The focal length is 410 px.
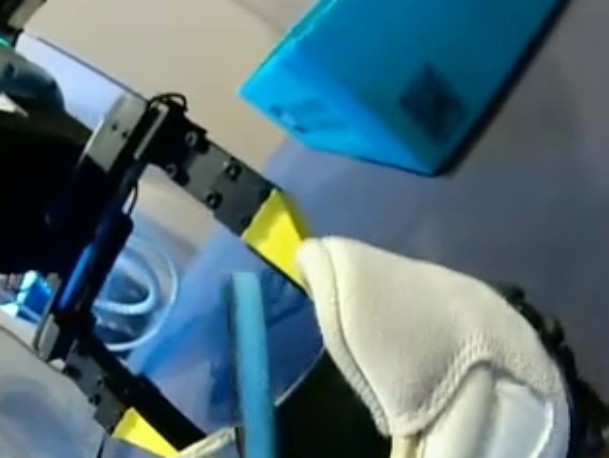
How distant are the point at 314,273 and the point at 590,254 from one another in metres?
0.154

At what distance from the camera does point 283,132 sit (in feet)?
5.840

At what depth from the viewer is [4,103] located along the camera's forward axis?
5.41 inches

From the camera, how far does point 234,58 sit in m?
1.693

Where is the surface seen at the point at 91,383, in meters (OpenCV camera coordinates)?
(-0.095, 0.066, 0.154)

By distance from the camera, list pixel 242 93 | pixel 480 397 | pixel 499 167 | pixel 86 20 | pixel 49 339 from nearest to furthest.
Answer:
pixel 480 397 < pixel 49 339 < pixel 499 167 < pixel 242 93 < pixel 86 20

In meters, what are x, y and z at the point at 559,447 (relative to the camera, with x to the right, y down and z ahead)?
(0.067, 0.050, 0.078)

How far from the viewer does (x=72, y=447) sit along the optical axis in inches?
25.00

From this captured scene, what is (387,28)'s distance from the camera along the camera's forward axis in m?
0.259

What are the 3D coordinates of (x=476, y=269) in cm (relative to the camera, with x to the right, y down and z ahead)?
(9.6, 1.9, 21.2)

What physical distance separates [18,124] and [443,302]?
149 mm

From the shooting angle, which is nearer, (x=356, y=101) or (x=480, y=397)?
(x=480, y=397)

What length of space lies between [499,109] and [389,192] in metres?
0.120

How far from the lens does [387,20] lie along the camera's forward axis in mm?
258

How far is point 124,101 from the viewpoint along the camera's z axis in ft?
0.469

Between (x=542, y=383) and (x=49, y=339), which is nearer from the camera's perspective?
(x=542, y=383)

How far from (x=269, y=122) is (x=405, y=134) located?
1539 millimetres

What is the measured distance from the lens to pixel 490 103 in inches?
11.62

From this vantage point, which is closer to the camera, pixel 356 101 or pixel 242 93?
pixel 356 101

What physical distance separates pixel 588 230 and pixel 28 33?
1999 mm

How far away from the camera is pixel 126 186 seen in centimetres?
15.3

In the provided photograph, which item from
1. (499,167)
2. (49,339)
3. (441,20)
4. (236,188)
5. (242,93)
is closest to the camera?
(236,188)

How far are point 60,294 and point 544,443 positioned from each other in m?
0.193
